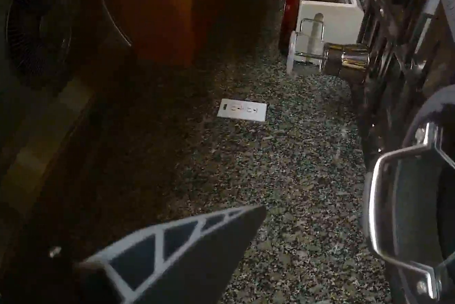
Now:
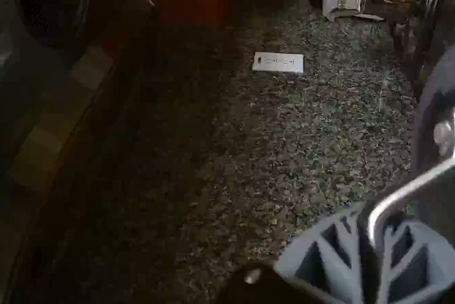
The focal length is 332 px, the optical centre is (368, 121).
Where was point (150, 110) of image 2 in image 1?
[118, 149]
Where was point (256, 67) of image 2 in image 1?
[221, 113]
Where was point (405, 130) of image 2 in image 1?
[353, 183]
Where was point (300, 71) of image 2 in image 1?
[262, 120]
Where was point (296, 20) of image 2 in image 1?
[264, 68]
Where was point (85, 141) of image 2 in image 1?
[58, 177]
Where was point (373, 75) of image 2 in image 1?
[330, 127]
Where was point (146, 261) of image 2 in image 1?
hidden
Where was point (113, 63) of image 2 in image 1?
[88, 102]
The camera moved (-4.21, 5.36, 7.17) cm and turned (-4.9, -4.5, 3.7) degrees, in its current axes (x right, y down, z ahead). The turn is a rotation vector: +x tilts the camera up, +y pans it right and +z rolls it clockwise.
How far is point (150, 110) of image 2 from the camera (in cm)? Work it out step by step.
Match in image 1: (118, 149)
Lens distortion: too large to triangulate
Estimated depth ≈ 58.6 cm
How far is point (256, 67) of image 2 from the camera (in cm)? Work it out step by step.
Match in image 1: (221, 113)
Lens distortion: small
With the camera's turn undone = (221, 113) rotated by (4.9, 4.5, -3.7) degrees = (250, 94)
Shift in y = 94 - 67 = 27 px
Pixels from centre = 94 - 121 = -27 px
Depth = (focal length * move down - pixels from centre * move ahead) / shift = (332 * 5.36 - (-27) * 7.17) / 27 = (1779.52 - (-193.59)) / 27 = 1973.11 / 27 = 73.1 cm
